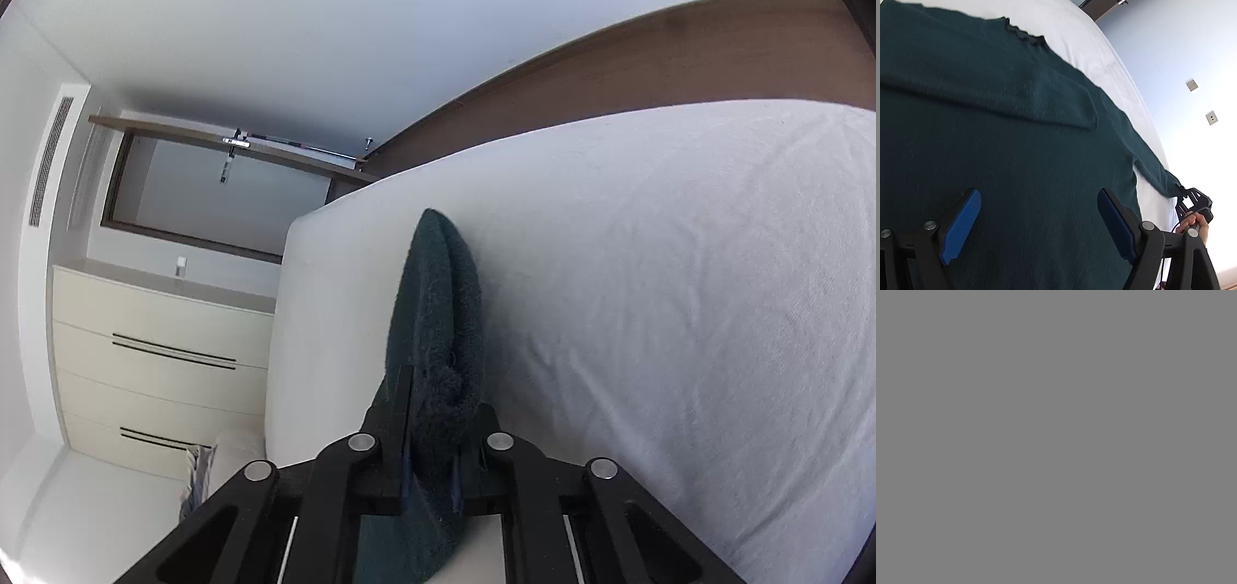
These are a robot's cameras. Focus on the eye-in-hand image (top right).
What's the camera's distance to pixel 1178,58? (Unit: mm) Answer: 1208 mm.
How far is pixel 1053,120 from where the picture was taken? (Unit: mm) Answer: 217 mm.
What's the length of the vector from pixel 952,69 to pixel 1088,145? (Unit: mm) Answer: 200 mm.
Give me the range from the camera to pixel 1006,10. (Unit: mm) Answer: 299 mm.
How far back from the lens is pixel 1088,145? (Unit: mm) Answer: 252 mm.
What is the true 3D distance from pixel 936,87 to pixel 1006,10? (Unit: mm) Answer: 306 mm.
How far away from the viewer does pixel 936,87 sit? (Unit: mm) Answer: 125 mm.
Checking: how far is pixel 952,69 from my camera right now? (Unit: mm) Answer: 140 mm.
